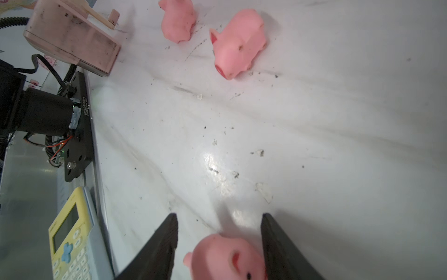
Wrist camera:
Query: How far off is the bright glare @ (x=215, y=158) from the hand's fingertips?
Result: 1.8 in
